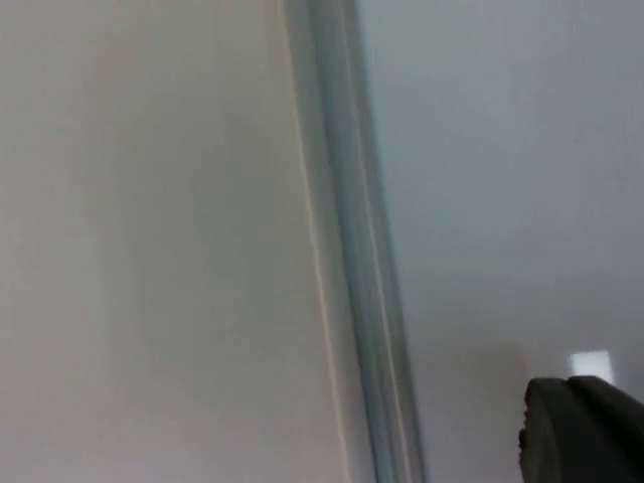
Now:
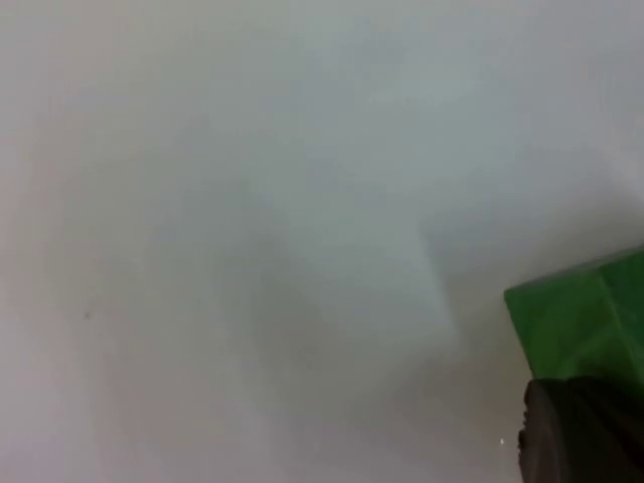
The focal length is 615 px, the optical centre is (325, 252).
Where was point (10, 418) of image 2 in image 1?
[558, 309]
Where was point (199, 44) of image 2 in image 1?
out of view
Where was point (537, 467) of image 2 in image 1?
on the gripper
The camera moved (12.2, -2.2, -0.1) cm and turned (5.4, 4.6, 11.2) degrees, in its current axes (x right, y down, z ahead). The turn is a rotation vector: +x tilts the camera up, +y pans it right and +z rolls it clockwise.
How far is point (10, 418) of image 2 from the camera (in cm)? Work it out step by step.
In image 1: (558, 309)
Lens distortion: small
Without the rotation = (558, 309) rotated by (-5.4, -4.6, -11.2) degrees = (517, 324)
Parallax in x = 517 - 10 = 507 px
Pixels from centre = 517 - 325 = 192 px
Depth = (focal length × move right - pixels from centre × move ahead) / parallax = (615 × 12.2 - 192 × (-0.1)) / 507 = (7503 - (-19.2)) / 507 = 7522.2 / 507 = 14.8 cm
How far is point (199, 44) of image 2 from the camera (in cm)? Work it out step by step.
In image 1: out of view, so can't triangulate
Estimated depth ≈ 17.2 cm
